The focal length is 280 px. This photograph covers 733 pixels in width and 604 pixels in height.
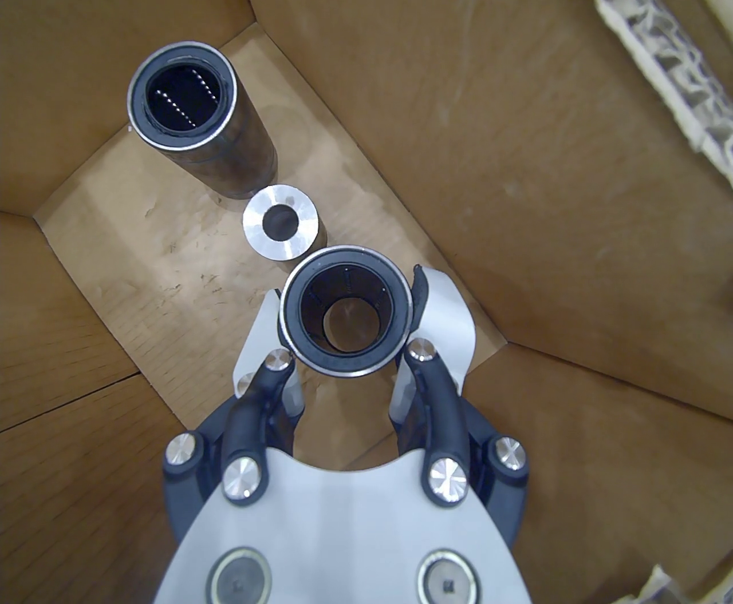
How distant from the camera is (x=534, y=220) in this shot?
0.090 meters

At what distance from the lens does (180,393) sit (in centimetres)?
18.4

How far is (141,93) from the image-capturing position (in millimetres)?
112

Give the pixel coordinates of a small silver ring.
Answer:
(280, 221)

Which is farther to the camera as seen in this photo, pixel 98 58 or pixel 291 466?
pixel 98 58

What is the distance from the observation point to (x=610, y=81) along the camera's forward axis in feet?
0.150

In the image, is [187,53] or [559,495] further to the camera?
[187,53]

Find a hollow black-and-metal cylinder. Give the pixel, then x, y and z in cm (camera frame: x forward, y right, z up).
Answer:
(345,312), at (18.5, -0.9, -1.5)

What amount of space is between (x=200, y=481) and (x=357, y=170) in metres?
0.179

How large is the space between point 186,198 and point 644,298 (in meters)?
0.236

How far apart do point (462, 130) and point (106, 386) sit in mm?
232

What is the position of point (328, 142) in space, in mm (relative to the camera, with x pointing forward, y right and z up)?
(182, -20, 100)

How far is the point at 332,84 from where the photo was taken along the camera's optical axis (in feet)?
0.500

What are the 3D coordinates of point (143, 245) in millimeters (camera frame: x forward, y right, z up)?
(182, -147, 31)

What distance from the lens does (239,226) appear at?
7.20 inches

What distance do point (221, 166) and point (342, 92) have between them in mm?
78

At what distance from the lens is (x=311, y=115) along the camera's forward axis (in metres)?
0.182

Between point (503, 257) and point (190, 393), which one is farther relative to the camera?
point (190, 393)

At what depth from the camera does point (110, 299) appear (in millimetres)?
182
